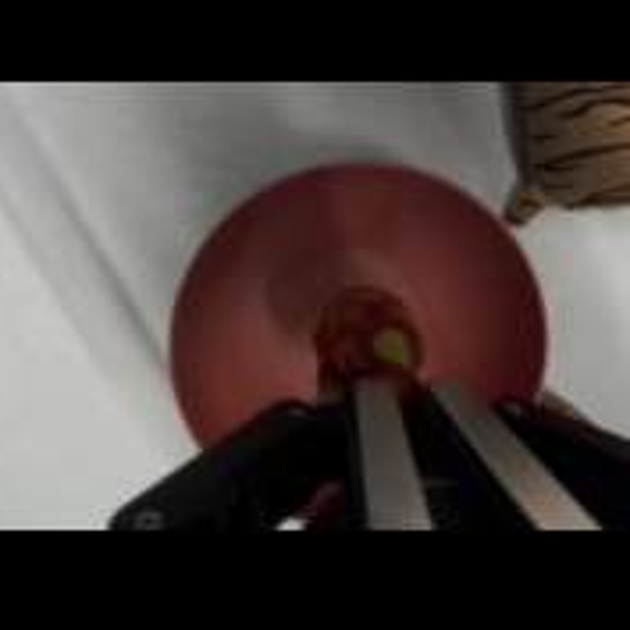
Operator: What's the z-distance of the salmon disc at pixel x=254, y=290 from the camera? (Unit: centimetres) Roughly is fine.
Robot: about 24 centimetres
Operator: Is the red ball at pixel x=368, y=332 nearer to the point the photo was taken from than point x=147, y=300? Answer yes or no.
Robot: yes
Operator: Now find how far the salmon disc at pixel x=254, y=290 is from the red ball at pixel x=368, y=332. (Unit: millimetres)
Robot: about 114 millimetres
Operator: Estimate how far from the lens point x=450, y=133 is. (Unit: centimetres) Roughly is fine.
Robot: about 24 centimetres
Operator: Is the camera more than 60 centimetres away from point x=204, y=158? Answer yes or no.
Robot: no
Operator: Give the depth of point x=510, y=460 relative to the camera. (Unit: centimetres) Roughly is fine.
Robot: about 9 centimetres
